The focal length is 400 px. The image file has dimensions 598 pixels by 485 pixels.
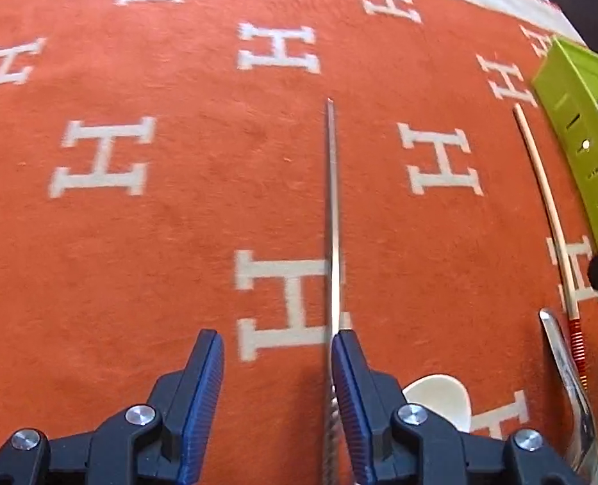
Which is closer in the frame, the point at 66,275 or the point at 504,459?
the point at 504,459

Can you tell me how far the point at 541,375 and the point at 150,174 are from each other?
8.54 inches

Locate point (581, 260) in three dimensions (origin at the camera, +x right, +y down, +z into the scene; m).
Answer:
(0.178, 0.012, 0.202)

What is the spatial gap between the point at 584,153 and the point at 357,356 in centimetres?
23.1

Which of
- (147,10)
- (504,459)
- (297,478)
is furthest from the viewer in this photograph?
(147,10)

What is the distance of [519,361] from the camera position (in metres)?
0.168

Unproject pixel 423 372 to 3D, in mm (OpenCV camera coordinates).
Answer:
(54, 56, 158)

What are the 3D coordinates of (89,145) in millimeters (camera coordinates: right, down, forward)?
(-102, -47, 169)

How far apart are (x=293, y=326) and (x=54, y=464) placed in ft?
0.351

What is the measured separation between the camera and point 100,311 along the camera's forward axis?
14.2 cm

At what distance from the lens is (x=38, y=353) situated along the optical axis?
13.0cm

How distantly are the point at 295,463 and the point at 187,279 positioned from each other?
0.085 meters

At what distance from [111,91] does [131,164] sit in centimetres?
5.1

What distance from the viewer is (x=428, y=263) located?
179mm

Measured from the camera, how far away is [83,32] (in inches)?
7.75

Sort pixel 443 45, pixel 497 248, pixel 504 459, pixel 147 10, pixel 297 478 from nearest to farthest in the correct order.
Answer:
pixel 504 459, pixel 297 478, pixel 497 248, pixel 147 10, pixel 443 45

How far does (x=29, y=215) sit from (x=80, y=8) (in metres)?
0.161

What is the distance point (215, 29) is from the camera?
21.3cm

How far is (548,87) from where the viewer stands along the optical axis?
0.797ft

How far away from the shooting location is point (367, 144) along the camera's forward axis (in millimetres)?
199

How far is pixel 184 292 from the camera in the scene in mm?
153

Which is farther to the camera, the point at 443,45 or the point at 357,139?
the point at 443,45
